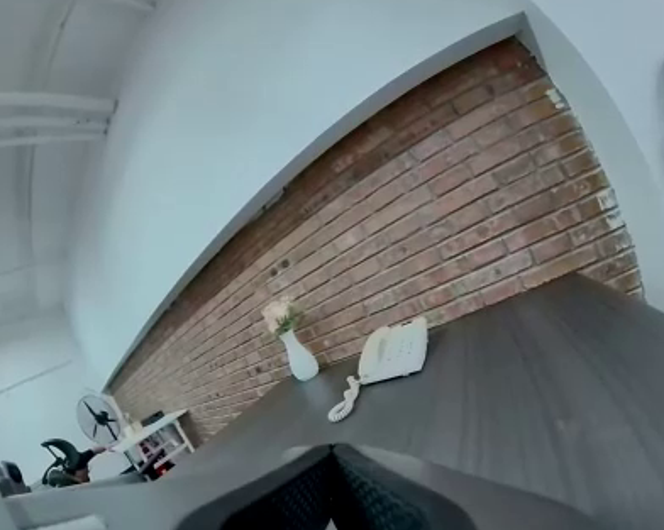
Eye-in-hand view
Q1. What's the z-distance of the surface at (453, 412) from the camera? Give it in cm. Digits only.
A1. 33.0

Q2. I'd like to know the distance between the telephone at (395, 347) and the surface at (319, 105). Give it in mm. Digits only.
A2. 736

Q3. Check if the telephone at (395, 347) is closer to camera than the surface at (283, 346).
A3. yes

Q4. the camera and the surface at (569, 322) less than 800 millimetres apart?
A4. yes

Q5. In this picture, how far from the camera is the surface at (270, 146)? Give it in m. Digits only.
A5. 0.845

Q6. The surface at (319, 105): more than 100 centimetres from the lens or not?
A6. no

